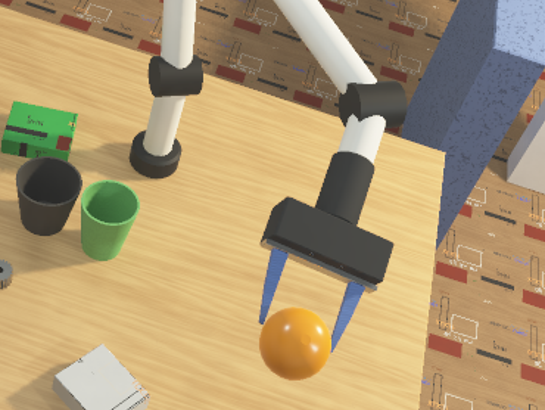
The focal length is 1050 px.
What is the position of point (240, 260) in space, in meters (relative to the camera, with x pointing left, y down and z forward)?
(0.042, 0.073, 1.397)

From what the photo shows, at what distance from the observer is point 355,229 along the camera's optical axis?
109.3 centimetres

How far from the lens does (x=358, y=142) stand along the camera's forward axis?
1.127 meters

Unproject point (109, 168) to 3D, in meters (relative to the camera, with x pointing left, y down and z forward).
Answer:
(0.225, -0.050, 1.441)

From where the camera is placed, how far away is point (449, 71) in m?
2.483

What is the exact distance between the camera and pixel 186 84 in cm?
133.1

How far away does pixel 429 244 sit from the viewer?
1.505 meters

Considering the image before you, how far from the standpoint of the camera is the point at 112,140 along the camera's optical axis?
147.7 cm

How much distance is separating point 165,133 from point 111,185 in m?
0.126

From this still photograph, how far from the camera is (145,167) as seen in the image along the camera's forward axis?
1.431 m

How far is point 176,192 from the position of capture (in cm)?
144.5

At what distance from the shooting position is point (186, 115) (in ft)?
5.076

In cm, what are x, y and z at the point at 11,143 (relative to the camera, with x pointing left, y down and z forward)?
(35.2, -8.2, 139.6)
